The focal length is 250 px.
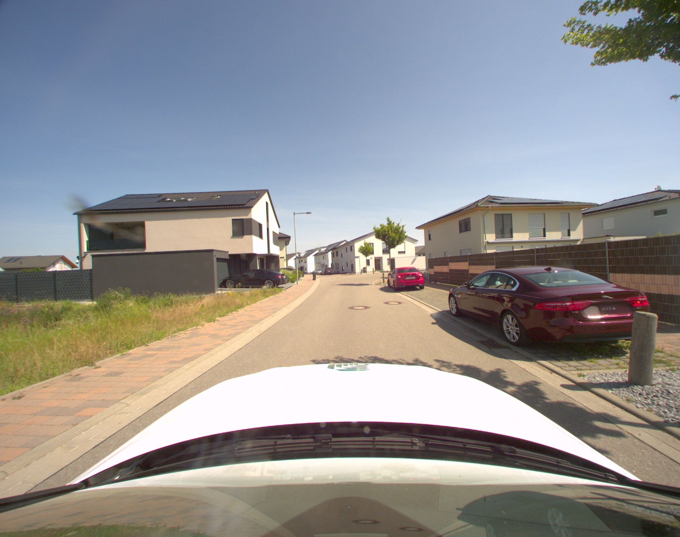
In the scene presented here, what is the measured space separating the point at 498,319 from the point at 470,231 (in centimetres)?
1927

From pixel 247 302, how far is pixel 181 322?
3358 mm

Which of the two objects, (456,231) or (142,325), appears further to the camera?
(456,231)

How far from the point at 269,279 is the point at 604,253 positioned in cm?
1715

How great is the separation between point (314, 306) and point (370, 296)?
3984 mm

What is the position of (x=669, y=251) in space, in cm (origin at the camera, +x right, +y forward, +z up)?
(670, 526, 31)

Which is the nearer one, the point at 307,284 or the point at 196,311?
the point at 196,311

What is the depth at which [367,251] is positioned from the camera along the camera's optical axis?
131 feet

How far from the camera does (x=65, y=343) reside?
468 cm

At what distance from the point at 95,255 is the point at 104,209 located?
16.5 feet

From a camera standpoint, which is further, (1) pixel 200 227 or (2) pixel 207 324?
(1) pixel 200 227

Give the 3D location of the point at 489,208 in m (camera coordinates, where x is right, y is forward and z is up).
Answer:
(11.95, 21.01, 4.74)

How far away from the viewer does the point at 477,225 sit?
21483mm

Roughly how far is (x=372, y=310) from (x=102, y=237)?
83.4 ft

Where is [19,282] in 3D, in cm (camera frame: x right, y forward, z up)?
(-2233, 1744, -101)

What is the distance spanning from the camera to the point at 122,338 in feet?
16.9

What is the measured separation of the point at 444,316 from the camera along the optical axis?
773 centimetres

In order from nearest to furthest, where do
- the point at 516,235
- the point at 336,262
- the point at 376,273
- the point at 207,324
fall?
the point at 207,324 → the point at 516,235 → the point at 376,273 → the point at 336,262

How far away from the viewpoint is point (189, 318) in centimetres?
761

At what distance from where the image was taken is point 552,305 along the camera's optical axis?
4.09 metres

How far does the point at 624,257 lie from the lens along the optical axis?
612 cm

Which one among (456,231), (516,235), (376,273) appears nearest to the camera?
(516,235)

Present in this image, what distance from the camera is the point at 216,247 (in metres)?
20.3
